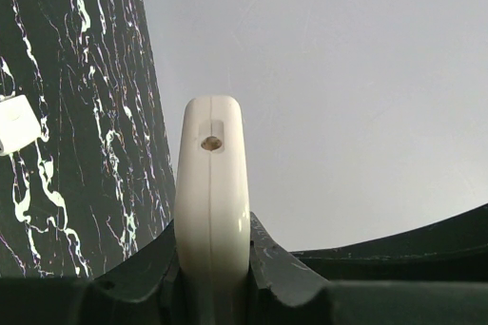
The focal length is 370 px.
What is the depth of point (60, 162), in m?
0.331
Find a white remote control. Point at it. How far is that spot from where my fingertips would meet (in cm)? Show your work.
Where the fingertips would meet: pixel (216, 219), depth ≈ 14.9 cm
White remote control: pixel (211, 176), depth ≈ 8.5 cm
Forward = object depth − fingertip depth = 8.5 − 14.9 = -6.4 cm
Right of the fingertips ≈ 0.0 cm
Down from the fingertips ≈ -1.8 cm
Straight-line distance = √(forward² + right² + down²) = √((-6.4)² + 0.0² + (-1.8)²) = 6.6 cm
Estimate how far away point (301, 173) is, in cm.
76.1
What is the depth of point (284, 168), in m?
0.763
